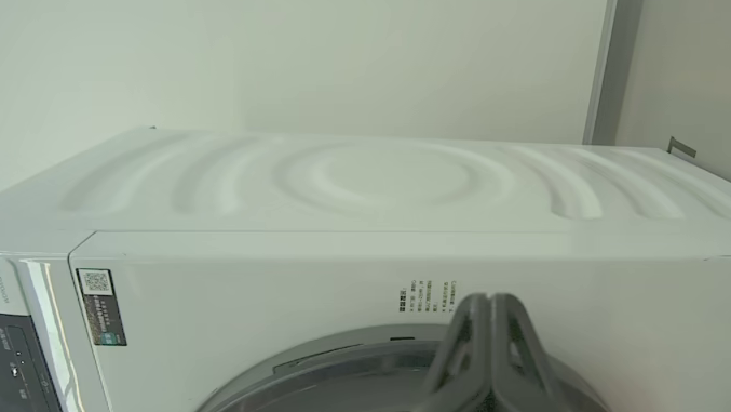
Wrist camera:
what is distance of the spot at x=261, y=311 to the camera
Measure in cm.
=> approximately 46.1 centimetres
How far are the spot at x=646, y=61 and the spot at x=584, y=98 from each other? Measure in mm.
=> approximately 150 millimetres
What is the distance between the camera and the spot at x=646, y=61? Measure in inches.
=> approximately 40.0 inches
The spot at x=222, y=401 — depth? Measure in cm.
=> approximately 46.3 centimetres
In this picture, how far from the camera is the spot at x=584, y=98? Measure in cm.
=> approximately 101.5 centimetres
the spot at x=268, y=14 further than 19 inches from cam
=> yes
